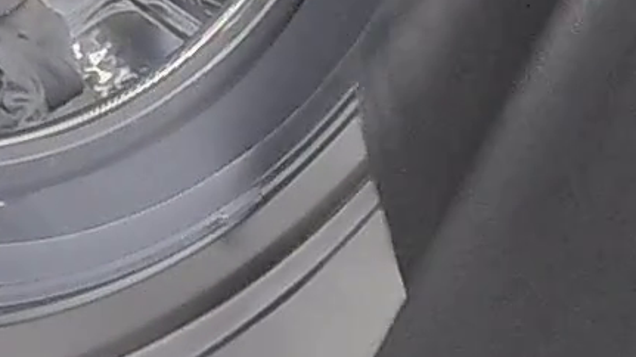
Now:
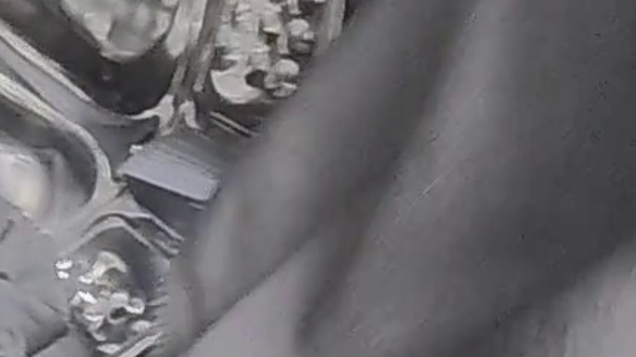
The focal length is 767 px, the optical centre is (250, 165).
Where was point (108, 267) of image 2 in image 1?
[113, 48]
